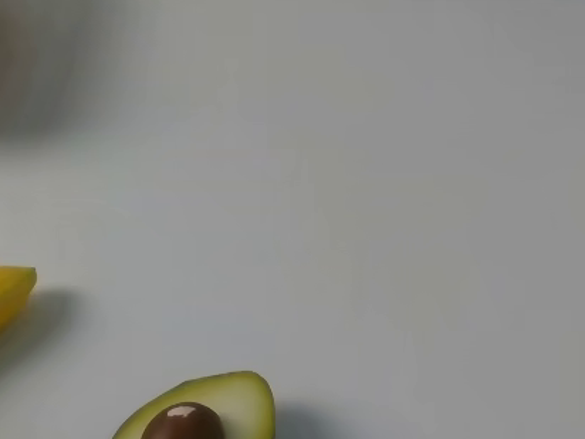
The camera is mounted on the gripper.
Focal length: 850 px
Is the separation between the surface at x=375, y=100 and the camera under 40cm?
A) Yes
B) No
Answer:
B)
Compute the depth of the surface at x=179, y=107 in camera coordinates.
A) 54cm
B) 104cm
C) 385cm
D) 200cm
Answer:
A)
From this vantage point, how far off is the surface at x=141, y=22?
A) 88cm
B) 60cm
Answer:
B)
